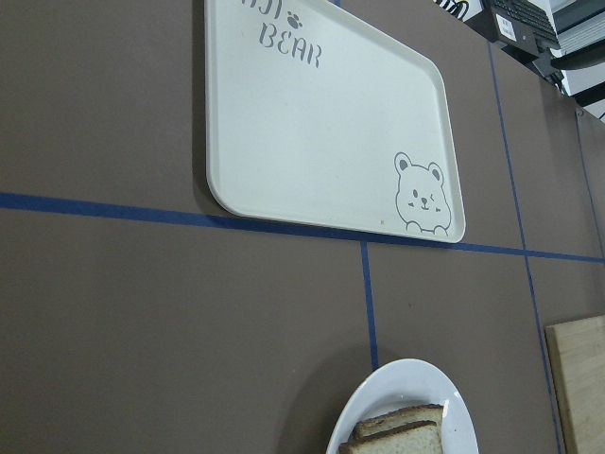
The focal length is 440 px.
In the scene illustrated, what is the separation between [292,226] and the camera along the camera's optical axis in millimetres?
406

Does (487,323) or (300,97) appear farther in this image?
(487,323)

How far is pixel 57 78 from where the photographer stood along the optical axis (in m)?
0.297

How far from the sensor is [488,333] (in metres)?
0.593

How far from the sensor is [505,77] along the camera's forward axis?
0.807m

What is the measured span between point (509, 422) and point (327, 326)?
13.72 inches

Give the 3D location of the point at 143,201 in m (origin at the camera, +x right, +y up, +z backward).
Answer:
(-0.116, 0.020, -0.319)

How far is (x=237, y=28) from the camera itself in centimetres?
41.2

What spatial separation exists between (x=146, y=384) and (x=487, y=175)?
1.905 ft

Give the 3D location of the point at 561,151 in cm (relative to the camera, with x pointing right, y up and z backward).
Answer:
(54.3, 16.4, -92.3)

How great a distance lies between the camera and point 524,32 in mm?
1066

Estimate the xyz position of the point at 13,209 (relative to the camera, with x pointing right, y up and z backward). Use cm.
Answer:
(-17.5, 1.2, -26.6)

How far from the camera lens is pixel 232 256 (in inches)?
14.08

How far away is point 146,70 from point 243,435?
0.290 m

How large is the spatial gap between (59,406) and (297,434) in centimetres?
18.6

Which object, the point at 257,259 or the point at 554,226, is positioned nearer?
the point at 257,259

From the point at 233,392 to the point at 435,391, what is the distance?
21.9 cm

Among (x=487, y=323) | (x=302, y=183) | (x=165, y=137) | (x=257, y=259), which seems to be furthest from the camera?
(x=487, y=323)

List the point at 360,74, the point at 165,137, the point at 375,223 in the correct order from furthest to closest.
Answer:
1. the point at 360,74
2. the point at 375,223
3. the point at 165,137

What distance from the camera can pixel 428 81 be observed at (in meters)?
0.619

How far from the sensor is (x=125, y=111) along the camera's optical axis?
0.324 metres

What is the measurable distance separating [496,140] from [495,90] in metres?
0.104

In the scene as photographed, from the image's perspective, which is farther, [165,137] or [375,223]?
[375,223]
